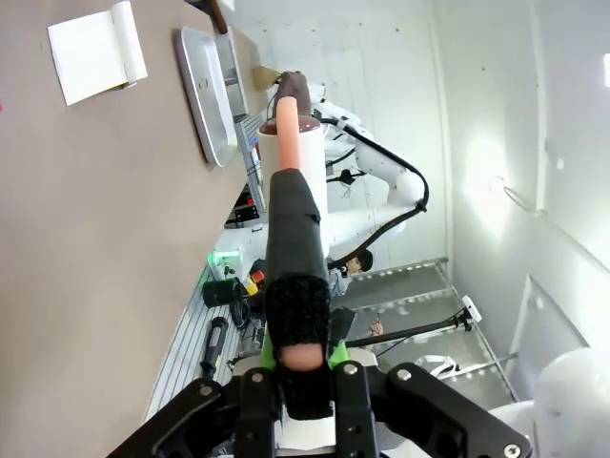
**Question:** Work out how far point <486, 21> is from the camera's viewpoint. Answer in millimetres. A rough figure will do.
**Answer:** around 2217 millimeters

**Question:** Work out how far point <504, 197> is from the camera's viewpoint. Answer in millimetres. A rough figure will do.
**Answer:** around 2703 millimeters

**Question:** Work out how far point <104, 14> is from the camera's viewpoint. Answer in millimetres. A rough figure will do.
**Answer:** around 288 millimeters

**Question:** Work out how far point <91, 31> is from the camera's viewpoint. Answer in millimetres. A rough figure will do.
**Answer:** around 283 millimeters

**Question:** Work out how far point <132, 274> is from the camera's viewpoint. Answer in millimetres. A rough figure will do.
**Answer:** around 403 millimeters

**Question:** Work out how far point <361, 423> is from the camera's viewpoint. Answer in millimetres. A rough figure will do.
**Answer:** around 86 millimeters

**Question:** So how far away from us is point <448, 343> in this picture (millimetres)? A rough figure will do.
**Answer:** around 3310 millimeters

